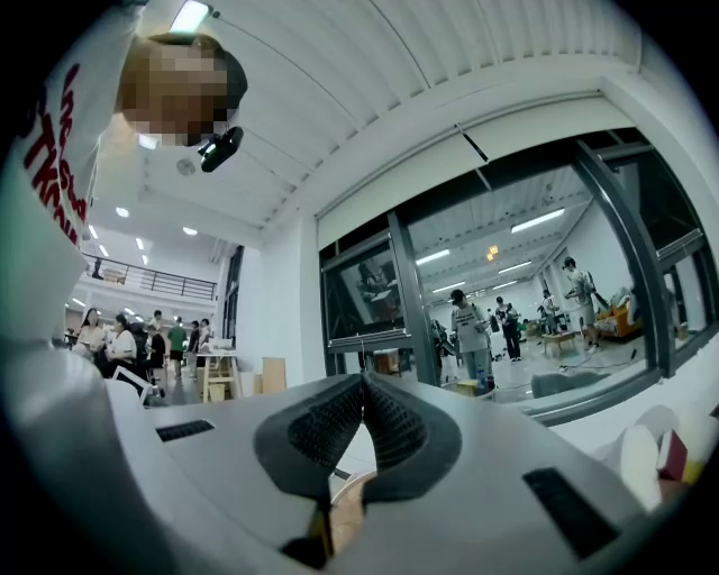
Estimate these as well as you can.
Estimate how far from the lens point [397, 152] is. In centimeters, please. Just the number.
128.0
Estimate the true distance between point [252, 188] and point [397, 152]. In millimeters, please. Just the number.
1742
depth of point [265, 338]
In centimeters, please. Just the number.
189.4
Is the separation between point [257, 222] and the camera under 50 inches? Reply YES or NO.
NO.
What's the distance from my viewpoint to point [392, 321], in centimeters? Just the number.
129.4
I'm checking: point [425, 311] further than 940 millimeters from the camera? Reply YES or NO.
YES.
